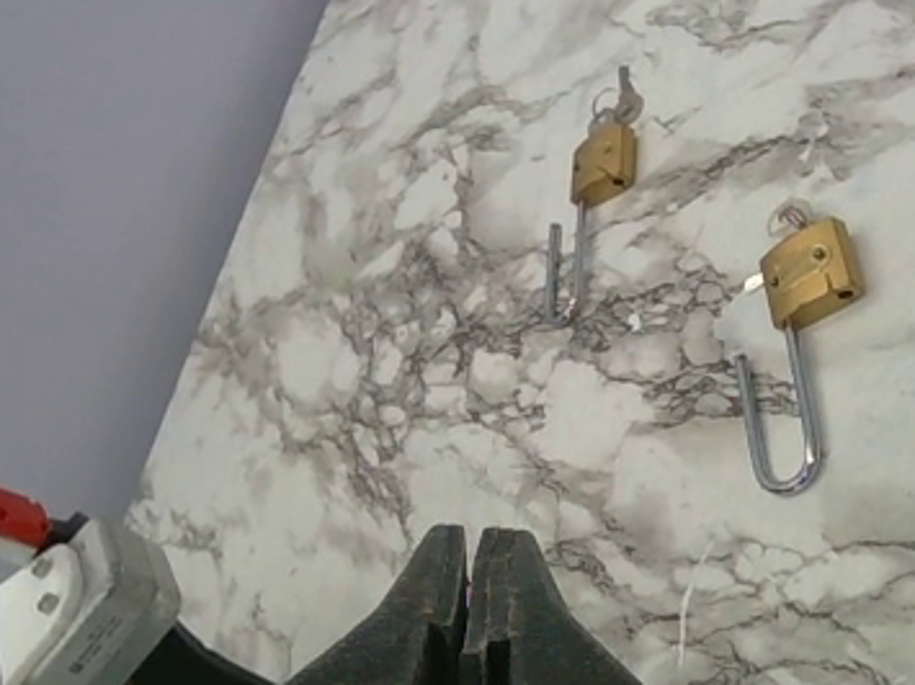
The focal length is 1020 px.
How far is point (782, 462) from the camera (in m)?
0.315
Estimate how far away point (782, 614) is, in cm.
29.8
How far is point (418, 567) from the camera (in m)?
0.124
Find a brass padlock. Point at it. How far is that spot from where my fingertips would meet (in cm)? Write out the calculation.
Where the fingertips would meet: pixel (478, 546), depth: about 14.9 cm
Brass padlock: pixel (604, 160), depth: about 41.7 cm
Forward = object depth - fingertip depth = 41.7 - 14.9 = 26.8 cm
Right of the fingertips: about 3.9 cm
Down from the fingertips: about -12.5 cm
Total distance = sqrt(forward^2 + right^2 + down^2) = sqrt(26.8^2 + 3.9^2 + (-12.5)^2) = 29.8 cm
